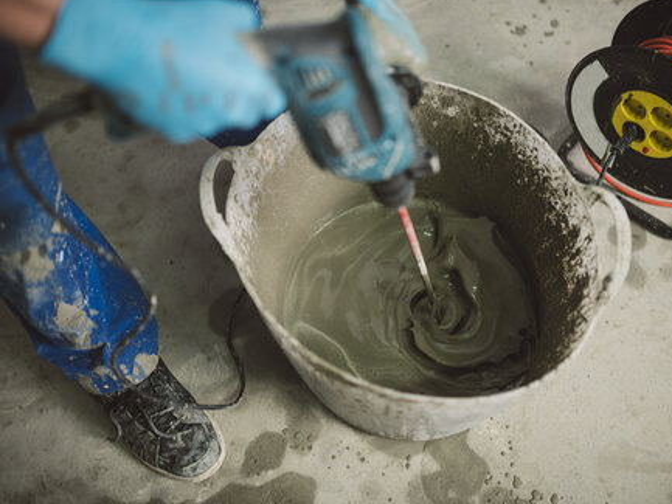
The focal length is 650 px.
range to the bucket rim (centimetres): 63.5
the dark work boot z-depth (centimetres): 88.5
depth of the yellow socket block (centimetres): 93.5
